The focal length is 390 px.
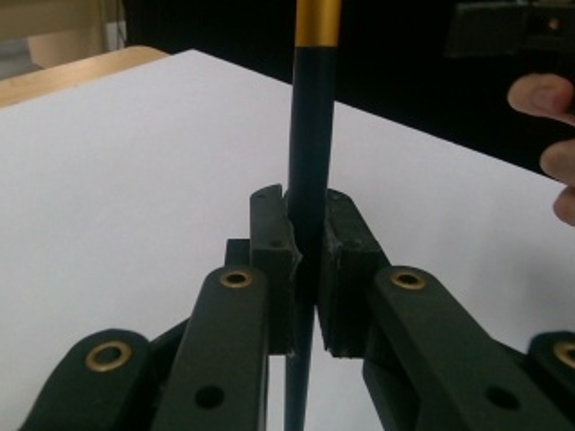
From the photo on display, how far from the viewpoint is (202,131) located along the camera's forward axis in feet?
1.236

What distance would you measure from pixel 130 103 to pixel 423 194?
304mm

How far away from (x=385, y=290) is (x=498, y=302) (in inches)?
9.41

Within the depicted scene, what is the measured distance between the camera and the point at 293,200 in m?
0.091

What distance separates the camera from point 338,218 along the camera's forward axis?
3.71 inches

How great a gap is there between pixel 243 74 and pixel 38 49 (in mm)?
1997

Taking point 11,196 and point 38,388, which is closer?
point 38,388

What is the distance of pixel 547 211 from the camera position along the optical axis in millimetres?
371

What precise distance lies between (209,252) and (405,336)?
0.683 ft

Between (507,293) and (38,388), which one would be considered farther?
(507,293)

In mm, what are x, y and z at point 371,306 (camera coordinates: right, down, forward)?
(16, 18, 78)

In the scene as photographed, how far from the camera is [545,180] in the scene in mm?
414

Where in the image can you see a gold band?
(317,24)

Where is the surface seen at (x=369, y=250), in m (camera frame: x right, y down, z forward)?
(0.016, 0.007, 0.081)

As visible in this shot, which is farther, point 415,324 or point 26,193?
point 26,193

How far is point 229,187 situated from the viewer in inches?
12.47

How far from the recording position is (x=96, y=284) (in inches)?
8.72

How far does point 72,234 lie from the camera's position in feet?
0.811
